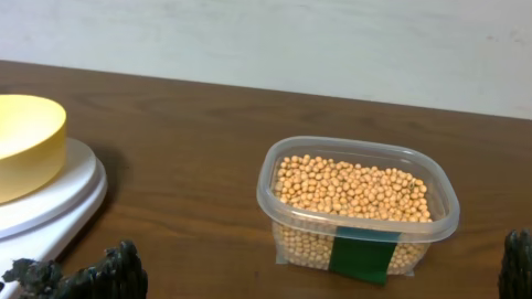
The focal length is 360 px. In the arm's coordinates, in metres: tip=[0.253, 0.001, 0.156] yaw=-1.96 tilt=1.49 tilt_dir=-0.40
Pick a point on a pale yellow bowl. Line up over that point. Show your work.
Pale yellow bowl: at (14, 124)
Where the gripper would land: below the image
Gap right in the image: about -0.268 m
Gap up in the image: about 0.227 m
Image right, in the arm's axes = (cos(yaw), sin(yaw)) = (cos(-1.96), sin(-1.96)) = (-0.379, -0.925)
Image up, in the arm's axes = (-sin(yaw), cos(yaw)) = (0.925, -0.379)
Move = gap right * image right + gap up * image up = -0.268 * (-0.379, -0.925) + 0.227 * (0.925, -0.379) = (0.312, 0.162) m
New position = tip + move = (0.253, 0.001) + (0.312, 0.162) = (0.565, 0.163) m
Distance to move = sqrt(0.312^2 + 0.162^2) = 0.352 m
Already lined up (within 0.02 m)? 0.352 >= 0.02, so no
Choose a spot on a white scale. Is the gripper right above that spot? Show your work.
White scale: at (24, 228)
Where the gripper would land: below the image
Gap right in the image: about -0.206 m
Gap up in the image: about 0.136 m
Image right, in the arm's axes = (cos(yaw), sin(yaw)) = (cos(-1.96), sin(-1.96)) = (-0.379, -0.925)
Image up, in the arm's axes = (-sin(yaw), cos(yaw)) = (0.925, -0.379)
Move = gap right * image right + gap up * image up = -0.206 * (-0.379, -0.925) + 0.136 * (0.925, -0.379) = (0.204, 0.139) m
New position = tip + move = (0.253, 0.001) + (0.204, 0.139) = (0.457, 0.140) m
Distance to move = sqrt(0.204^2 + 0.139^2) = 0.247 m
Lined up (within 0.02 m)? 0.247 >= 0.02, so no
